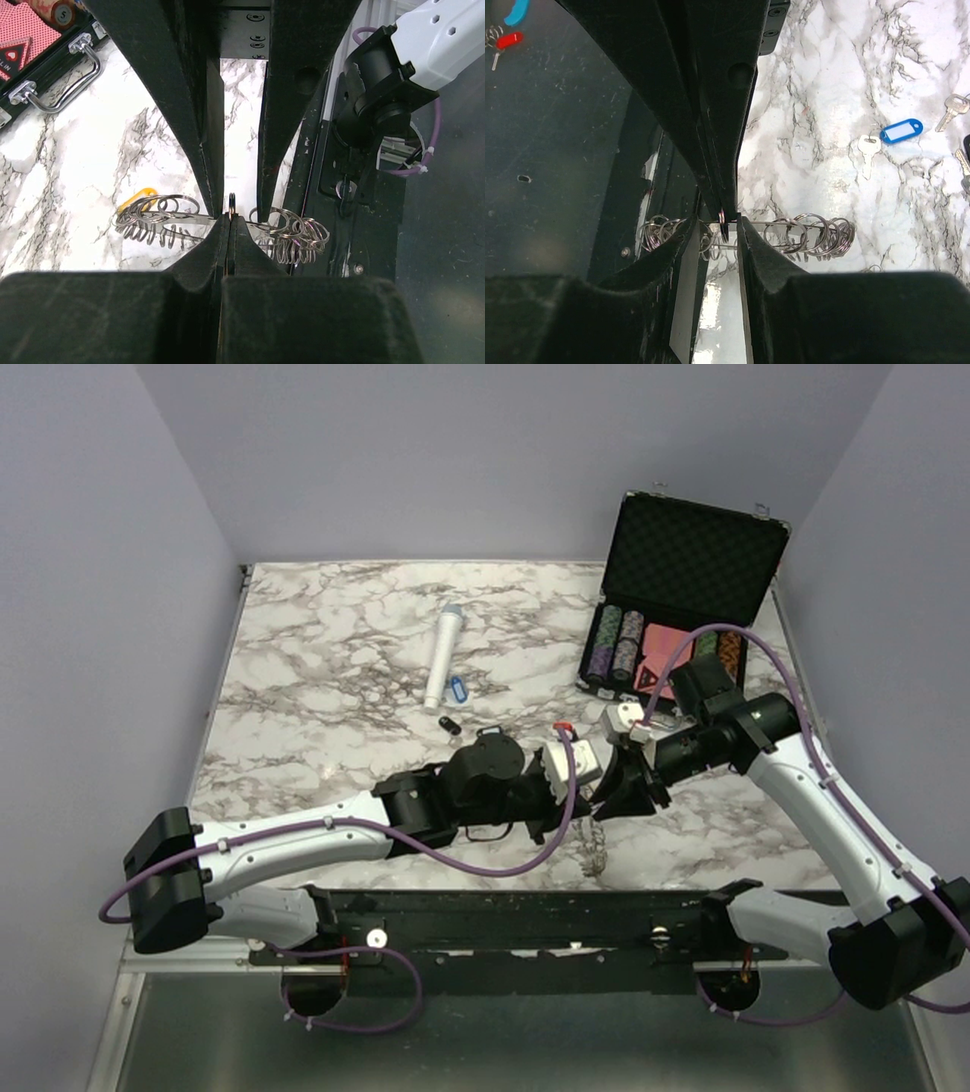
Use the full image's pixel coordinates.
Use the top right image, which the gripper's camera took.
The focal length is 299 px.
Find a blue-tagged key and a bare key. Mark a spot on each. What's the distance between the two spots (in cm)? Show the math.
Blue-tagged key: pixel (899, 130), depth ≈ 34.5 cm
Bare key: pixel (866, 147), depth ≈ 35.1 cm
Gap in the image plane ≈ 4.2 cm
Depth gap = 35.1 - 34.5 = 0.6 cm
Distance = √(gap in the image plane² + depth gap²) = √(4.2² + 0.6²) = 4.2 cm
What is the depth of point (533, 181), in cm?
41.8
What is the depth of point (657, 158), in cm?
39.4
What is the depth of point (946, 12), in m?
0.377
